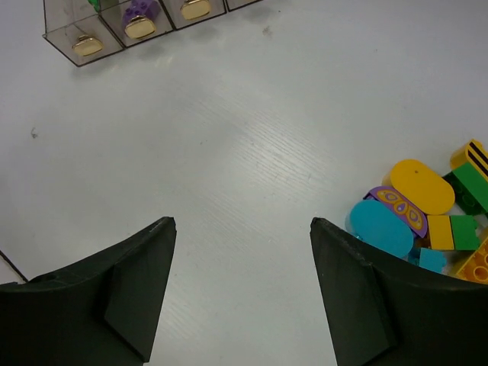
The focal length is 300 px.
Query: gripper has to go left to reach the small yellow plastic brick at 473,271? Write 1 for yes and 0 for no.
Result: 0
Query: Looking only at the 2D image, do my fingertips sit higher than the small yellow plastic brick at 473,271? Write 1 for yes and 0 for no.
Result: 1
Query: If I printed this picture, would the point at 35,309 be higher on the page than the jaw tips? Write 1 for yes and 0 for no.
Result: 0
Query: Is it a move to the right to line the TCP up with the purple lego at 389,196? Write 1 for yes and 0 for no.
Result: 1
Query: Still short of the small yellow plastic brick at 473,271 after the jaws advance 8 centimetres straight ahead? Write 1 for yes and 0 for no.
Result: 0
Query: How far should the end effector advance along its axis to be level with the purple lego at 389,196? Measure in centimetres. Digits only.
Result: 9.7
